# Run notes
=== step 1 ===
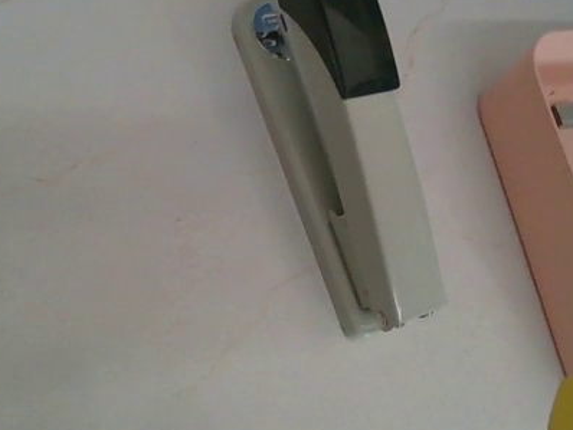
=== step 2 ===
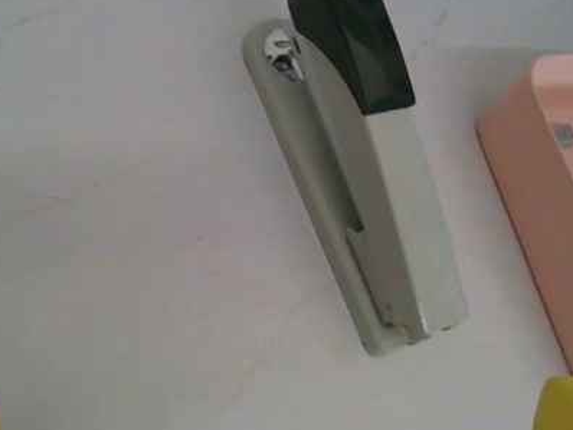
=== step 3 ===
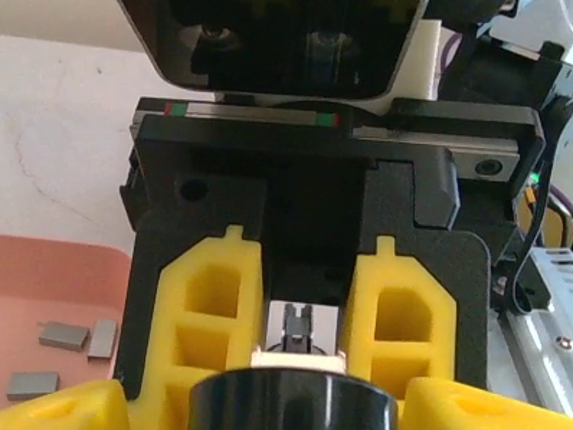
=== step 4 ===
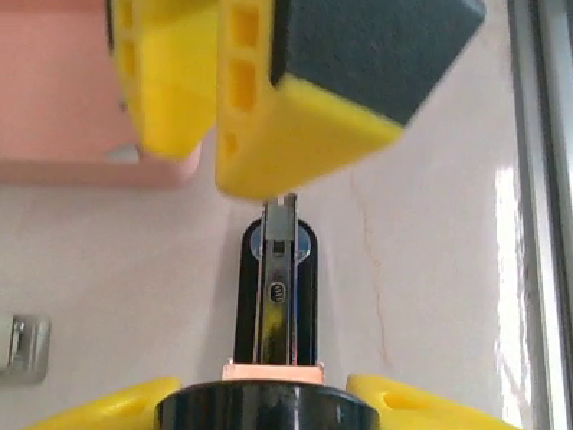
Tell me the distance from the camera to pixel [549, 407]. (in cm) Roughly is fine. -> Approximately 26 centimeters
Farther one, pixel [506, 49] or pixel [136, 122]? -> Pixel [506, 49]
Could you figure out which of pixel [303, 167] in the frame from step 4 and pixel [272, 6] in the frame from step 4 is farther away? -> Pixel [303, 167] in the frame from step 4
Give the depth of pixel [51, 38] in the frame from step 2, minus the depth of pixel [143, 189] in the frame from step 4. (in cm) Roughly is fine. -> -9 centimeters
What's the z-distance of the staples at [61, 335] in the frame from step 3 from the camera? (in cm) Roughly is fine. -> Approximately 31 centimeters
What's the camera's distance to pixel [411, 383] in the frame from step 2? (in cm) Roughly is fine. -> Approximately 23 centimeters
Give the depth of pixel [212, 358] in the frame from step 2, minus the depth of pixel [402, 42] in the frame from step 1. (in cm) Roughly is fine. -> -8 centimeters
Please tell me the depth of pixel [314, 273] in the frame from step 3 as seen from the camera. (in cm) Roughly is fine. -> Approximately 15 centimeters
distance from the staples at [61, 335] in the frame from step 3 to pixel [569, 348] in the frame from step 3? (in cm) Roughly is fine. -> Approximately 31 centimeters
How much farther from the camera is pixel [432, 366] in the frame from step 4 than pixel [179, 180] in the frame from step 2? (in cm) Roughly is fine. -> 5 centimeters
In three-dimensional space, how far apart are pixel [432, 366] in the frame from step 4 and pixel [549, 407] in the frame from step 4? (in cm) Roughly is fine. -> Approximately 5 centimeters
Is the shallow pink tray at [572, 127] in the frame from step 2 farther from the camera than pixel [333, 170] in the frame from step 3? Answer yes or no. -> Yes
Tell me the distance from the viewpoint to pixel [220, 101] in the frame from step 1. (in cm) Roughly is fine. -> Approximately 23 centimeters
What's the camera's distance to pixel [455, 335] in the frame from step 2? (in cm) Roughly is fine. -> Approximately 25 centimeters
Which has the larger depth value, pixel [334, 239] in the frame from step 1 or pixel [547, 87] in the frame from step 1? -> Pixel [547, 87] in the frame from step 1
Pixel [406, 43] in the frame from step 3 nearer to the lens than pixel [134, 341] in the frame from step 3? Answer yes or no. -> Yes
